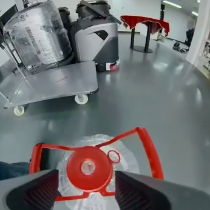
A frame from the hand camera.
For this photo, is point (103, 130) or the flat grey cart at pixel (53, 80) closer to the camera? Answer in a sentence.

Looking at point (103, 130) and the flat grey cart at pixel (53, 80), what sits nearer the lens is point (103, 130).

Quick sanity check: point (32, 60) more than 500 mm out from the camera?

Yes.

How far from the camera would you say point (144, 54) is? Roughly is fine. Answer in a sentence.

Point (144, 54) appears at a camera distance of 1958 mm.

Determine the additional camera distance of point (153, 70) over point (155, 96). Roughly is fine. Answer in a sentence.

In this image, point (153, 70) is behind point (155, 96) by roughly 417 mm.

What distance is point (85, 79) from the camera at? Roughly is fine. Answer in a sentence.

The distance between the lens and point (85, 79) is 869 mm.

